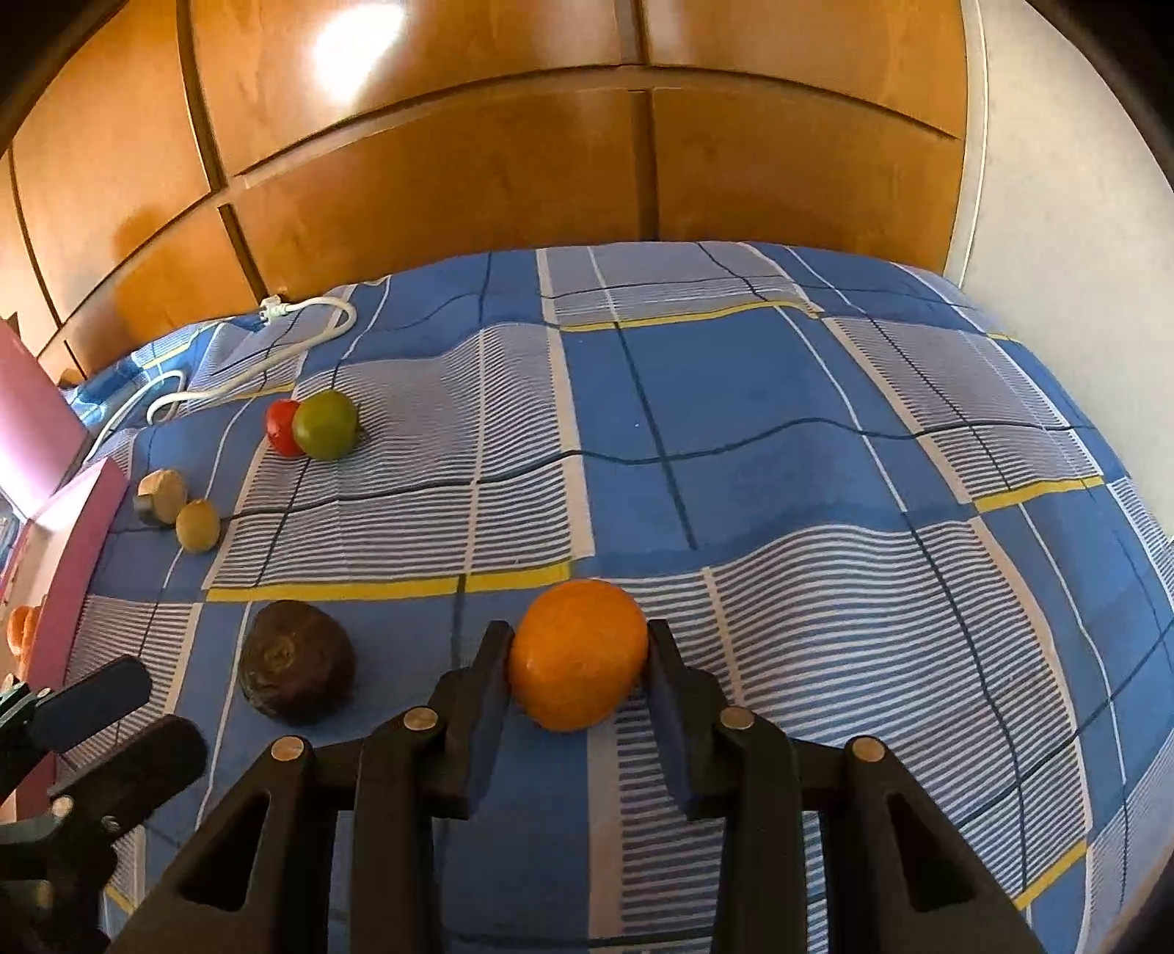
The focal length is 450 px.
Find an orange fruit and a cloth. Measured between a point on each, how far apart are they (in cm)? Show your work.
Orange fruit: at (580, 643), depth ≈ 9.9 cm
Cloth: at (870, 518), depth ≈ 13.9 cm
Offset across the image ≈ 11.0 cm
Depth offset = 13.9 − 9.9 = 4.0 cm
Straight-line distance = √(offset across the image² + depth offset²) = √(11.0² + 4.0²) = 11.7 cm
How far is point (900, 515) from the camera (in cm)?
14.2
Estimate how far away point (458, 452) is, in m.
0.184
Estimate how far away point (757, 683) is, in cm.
10.8
